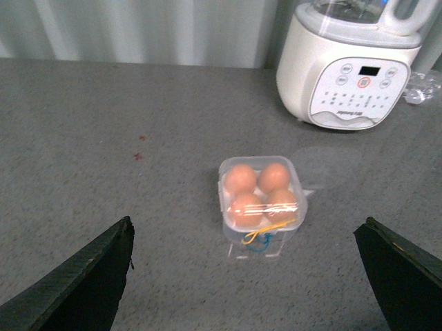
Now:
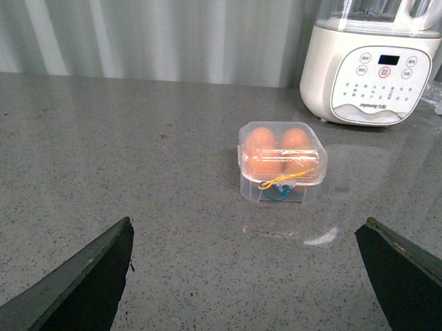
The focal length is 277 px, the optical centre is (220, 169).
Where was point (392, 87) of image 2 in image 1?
[370, 96]
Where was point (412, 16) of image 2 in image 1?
[398, 18]
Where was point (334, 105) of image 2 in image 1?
[312, 112]
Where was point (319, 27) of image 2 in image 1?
[299, 22]
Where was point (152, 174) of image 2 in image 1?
[133, 215]
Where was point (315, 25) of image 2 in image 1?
[295, 15]
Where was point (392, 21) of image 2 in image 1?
[376, 21]
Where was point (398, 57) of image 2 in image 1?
[378, 68]
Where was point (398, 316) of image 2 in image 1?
on the gripper
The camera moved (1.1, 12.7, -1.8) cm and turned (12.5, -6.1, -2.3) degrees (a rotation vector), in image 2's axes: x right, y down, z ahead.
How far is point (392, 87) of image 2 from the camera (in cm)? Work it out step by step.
Same point in image 1: (370, 96)
Lens distortion: small
Without the rotation = (370, 96) rotated by (-12.5, 6.1, 2.3) degrees = (407, 162)
Shift in y = 162 − 87 = 75 px
Pixels from centre = 162 − 169 = -7 px
Depth = (focal length × move down − pixels from centre × move ahead) ÷ shift = (277 × 12.7 − (-7) × (-1.8)) ÷ 75 = (3517.9 − 12.6) ÷ 75 = 3505.3 ÷ 75 = 46.7 cm
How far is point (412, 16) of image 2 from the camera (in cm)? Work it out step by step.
Same point in image 1: (398, 18)
Lens distortion: small
Without the rotation = (398, 18) rotated by (-12.5, 6.1, 2.3) degrees = (429, 88)
Shift in y = 88 − 16 = 72 px
Pixels from centre = 88 − 169 = -81 px
Depth = (focal length × move down − pixels from centre × move ahead) ÷ shift = (277 × 12.7 − (-81) × (-1.8)) ÷ 72 = (3517.9 − 145.8) ÷ 72 = 3372.1 ÷ 72 = 46.8 cm
